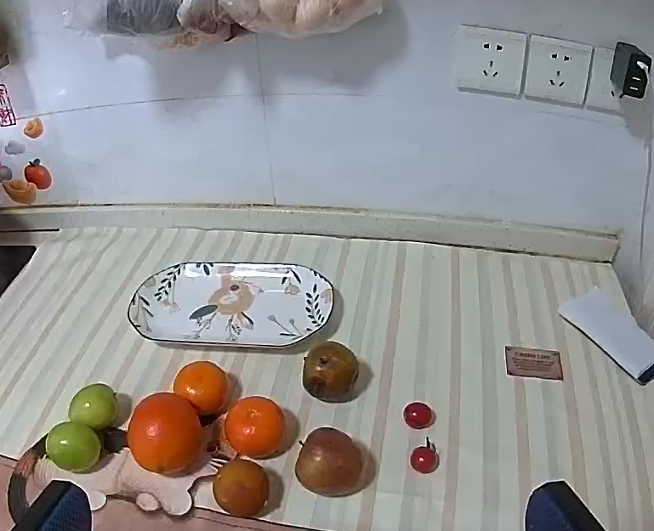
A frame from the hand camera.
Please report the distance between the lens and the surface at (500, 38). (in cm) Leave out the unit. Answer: 60.6
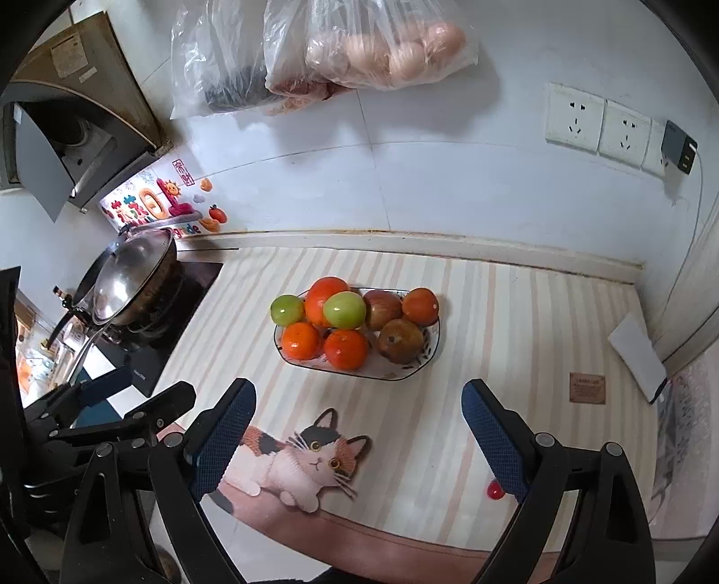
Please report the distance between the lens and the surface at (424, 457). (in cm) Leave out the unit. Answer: 32.3
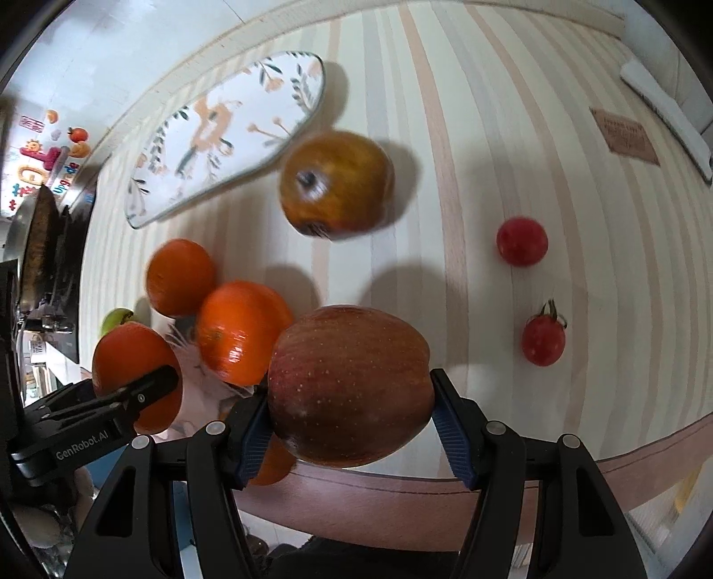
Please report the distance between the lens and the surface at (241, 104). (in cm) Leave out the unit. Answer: 21.1
